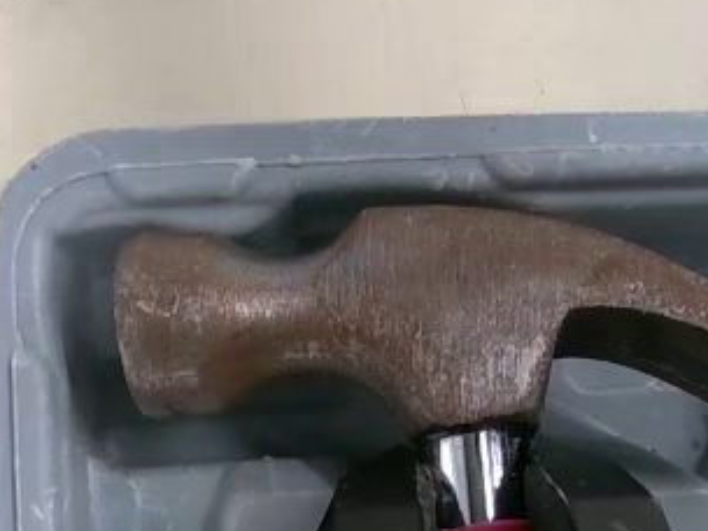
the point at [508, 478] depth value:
90 mm.
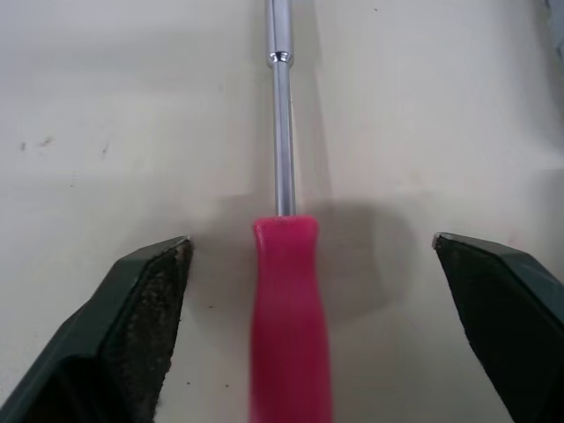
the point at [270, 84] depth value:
115 mm.
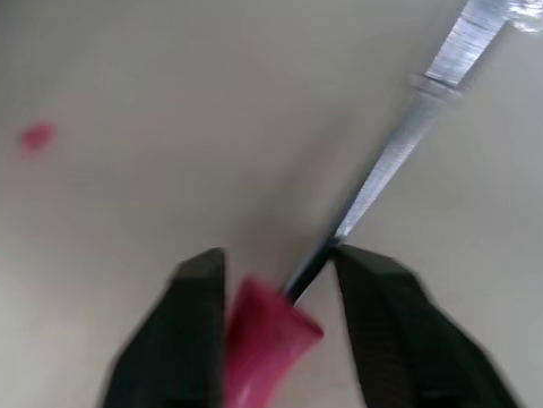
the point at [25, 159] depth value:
99 mm.
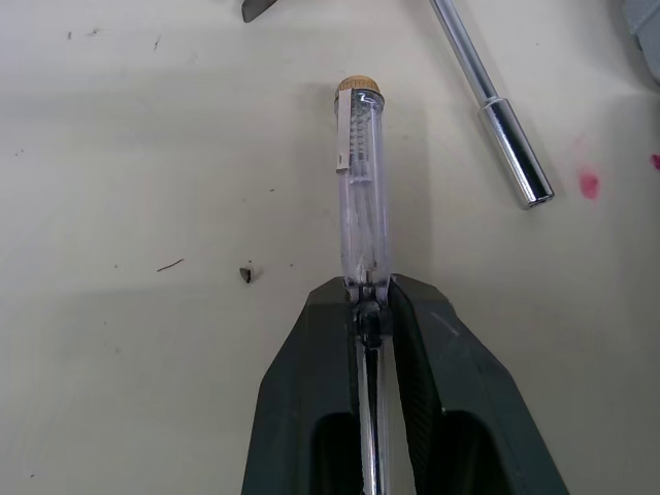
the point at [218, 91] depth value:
112 mm.
